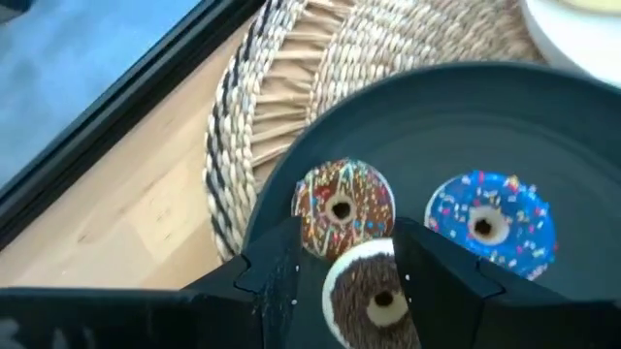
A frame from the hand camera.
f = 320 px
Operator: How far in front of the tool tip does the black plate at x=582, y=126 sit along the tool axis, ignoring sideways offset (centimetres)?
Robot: 4.1 centimetres.
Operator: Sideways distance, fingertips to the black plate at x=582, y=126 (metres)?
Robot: 0.109 metres right.
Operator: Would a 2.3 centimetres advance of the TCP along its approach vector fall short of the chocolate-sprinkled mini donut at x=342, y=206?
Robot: Yep.
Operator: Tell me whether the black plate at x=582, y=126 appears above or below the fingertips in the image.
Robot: Above.
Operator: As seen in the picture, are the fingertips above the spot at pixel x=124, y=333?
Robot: Yep.
